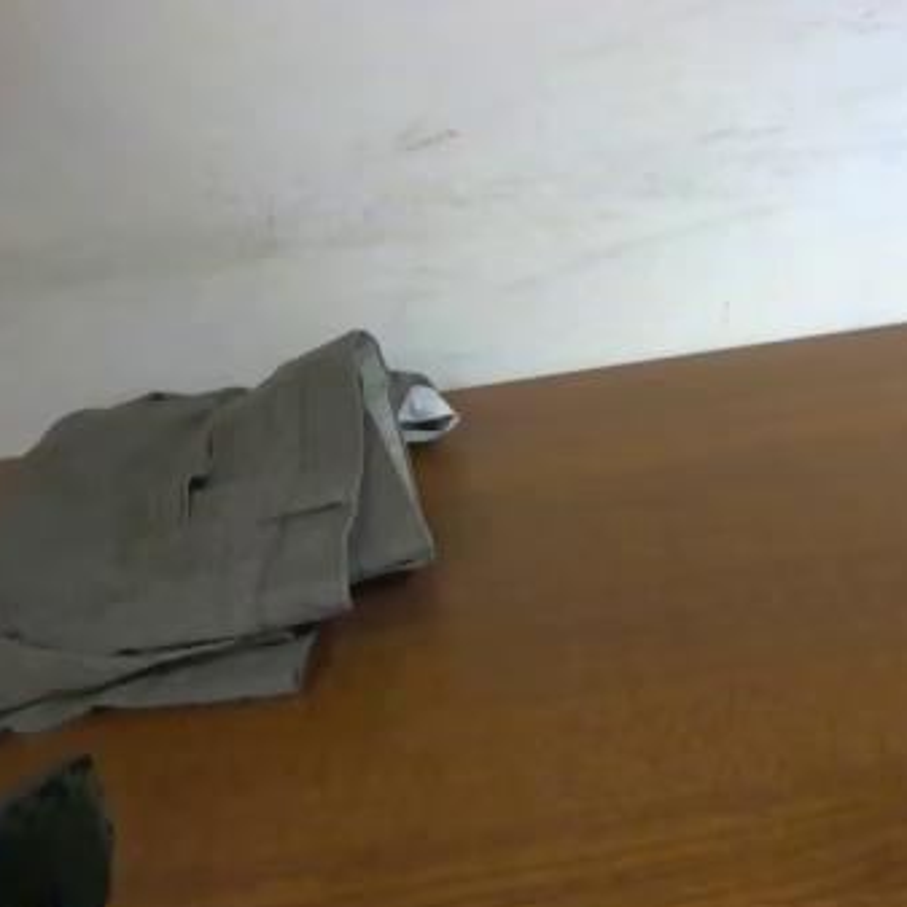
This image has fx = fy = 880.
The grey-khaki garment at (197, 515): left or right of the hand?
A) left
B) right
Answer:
A
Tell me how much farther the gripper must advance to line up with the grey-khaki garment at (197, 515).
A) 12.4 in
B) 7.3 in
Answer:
A
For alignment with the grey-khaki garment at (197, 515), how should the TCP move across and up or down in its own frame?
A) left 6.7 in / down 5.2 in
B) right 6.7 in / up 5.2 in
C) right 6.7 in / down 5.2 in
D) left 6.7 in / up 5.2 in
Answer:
A
